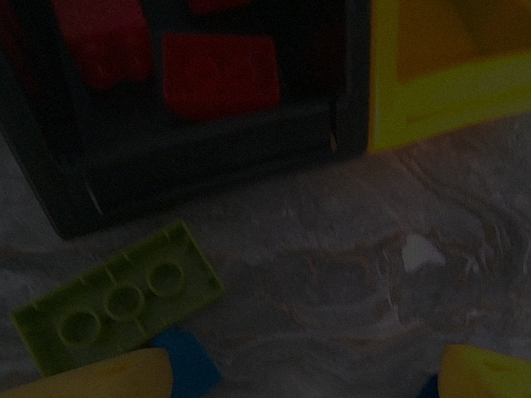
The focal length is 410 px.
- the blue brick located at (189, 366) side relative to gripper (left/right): left
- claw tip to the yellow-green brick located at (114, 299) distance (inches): 3.3
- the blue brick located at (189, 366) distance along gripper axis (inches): 1.1
